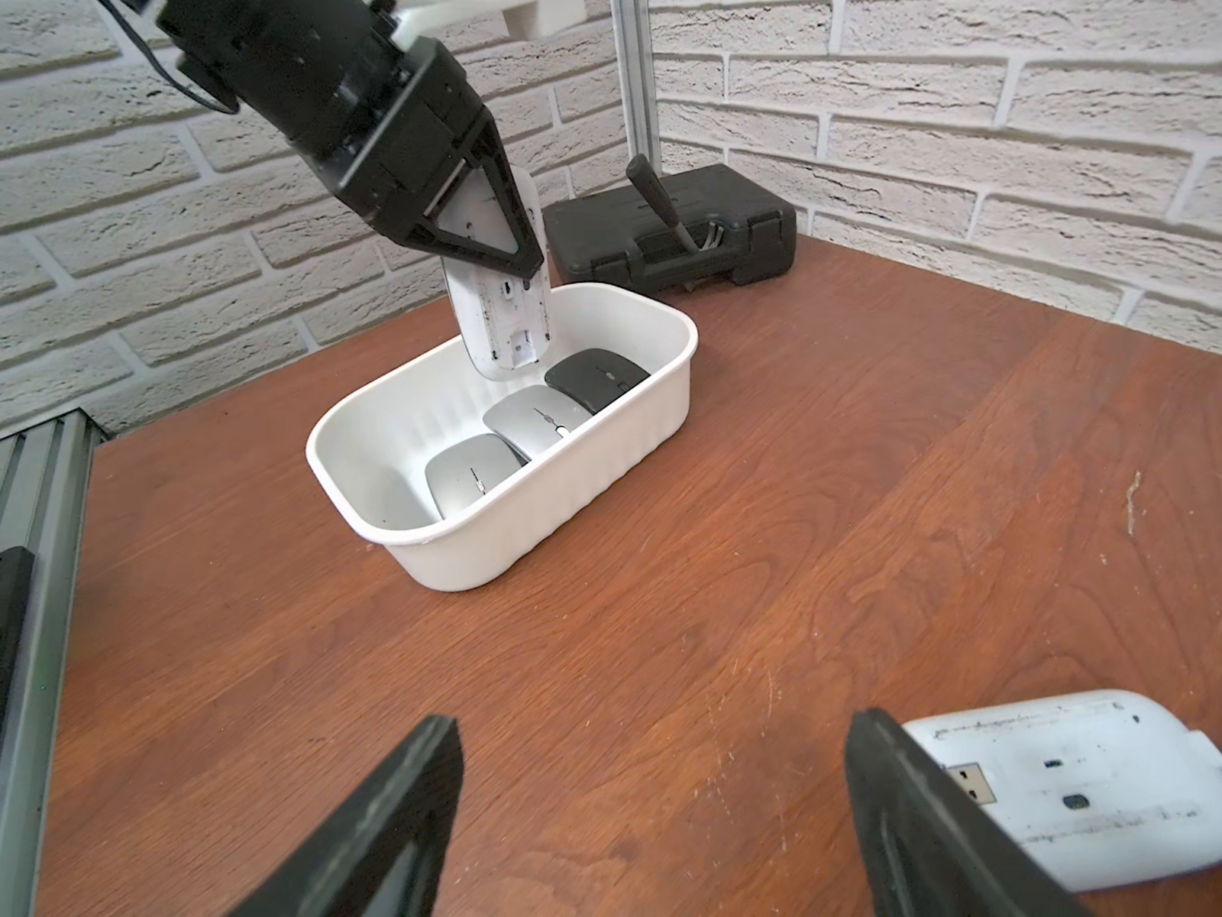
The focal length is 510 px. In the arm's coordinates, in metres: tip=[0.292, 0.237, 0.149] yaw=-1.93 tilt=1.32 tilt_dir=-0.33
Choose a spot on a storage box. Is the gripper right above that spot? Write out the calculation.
Storage box: pixel (503, 516)
Where the gripper would land: (700, 910)
Gap right in the picture: about -0.095 m
Gap up in the picture: about 0.146 m
Picture right, in the arm's axes = (cos(yaw), sin(yaw)) = (cos(-1.93), sin(-1.93)) = (-0.352, -0.936)
Picture up, in the arm's axes = (-sin(yaw), cos(yaw)) = (0.936, -0.352)
Move = gap right * picture right + gap up * picture up = -0.095 * (-0.352, -0.936) + 0.146 * (0.936, -0.352) = (0.170, 0.038) m
Target = tip + move = (0.292, 0.237) + (0.170, 0.038) = (0.462, 0.275) m
Distance to move = sqrt(0.170^2 + 0.038^2) = 0.174 m
Lined up (within 0.02 m)? 0.174 >= 0.02, so no
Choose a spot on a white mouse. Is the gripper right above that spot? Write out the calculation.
White mouse: pixel (503, 325)
Where the gripper would land: (700, 910)
Gap right in the picture: about -0.107 m
Gap up in the picture: about 0.257 m
Picture right, in the arm's axes = (cos(yaw), sin(yaw)) = (cos(-1.93), sin(-1.93)) = (-0.352, -0.936)
Picture up, in the arm's axes = (-sin(yaw), cos(yaw)) = (0.936, -0.352)
Move = gap right * picture right + gap up * picture up = -0.107 * (-0.352, -0.936) + 0.257 * (0.936, -0.352) = (0.278, 0.010) m
Target = tip + move = (0.292, 0.237) + (0.278, 0.010) = (0.570, 0.247) m
Distance to move = sqrt(0.278^2 + 0.010^2) = 0.278 m
Lined up (within 0.02 m)? 0.278 >= 0.02, so no
